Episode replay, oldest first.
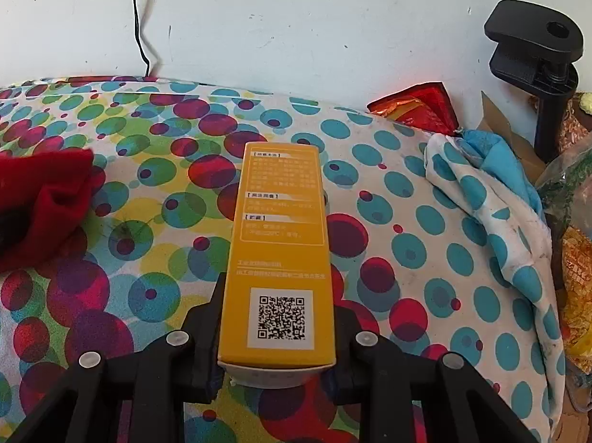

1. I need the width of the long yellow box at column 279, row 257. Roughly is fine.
3 cm
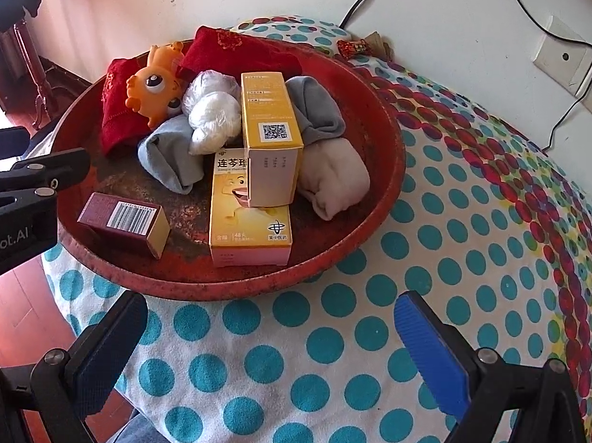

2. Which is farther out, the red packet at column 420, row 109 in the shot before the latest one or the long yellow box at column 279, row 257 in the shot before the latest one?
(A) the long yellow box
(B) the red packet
B
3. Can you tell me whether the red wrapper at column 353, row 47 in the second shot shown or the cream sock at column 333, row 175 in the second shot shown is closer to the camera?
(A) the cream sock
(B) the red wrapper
A
